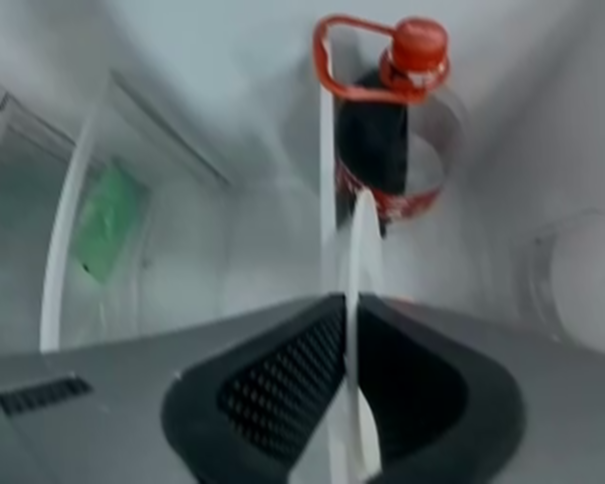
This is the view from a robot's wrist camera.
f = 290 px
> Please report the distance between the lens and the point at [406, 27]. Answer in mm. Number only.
112
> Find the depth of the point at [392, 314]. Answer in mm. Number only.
103
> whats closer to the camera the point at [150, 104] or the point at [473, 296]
point at [150, 104]
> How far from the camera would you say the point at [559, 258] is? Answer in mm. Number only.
210
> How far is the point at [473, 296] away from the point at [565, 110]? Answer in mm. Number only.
282
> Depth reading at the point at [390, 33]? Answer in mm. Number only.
135
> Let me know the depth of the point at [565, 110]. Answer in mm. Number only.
174
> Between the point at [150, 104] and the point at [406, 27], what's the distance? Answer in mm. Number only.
263
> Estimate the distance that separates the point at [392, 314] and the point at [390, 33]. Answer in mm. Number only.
152
